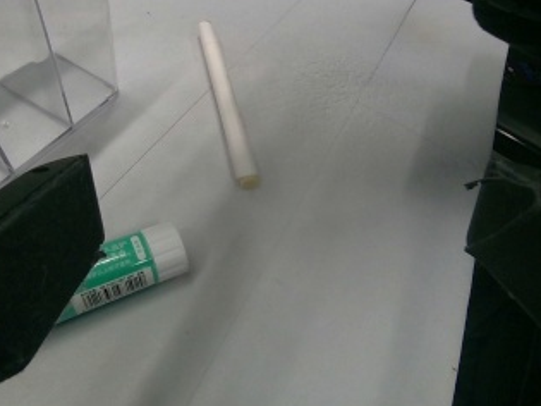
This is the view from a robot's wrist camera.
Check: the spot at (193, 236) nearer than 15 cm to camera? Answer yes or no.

No

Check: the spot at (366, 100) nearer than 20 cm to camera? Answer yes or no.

No

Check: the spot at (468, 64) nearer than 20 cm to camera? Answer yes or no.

No

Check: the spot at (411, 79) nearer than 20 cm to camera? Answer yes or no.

No

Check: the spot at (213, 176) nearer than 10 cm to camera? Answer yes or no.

No

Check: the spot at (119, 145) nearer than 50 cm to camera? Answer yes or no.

Yes

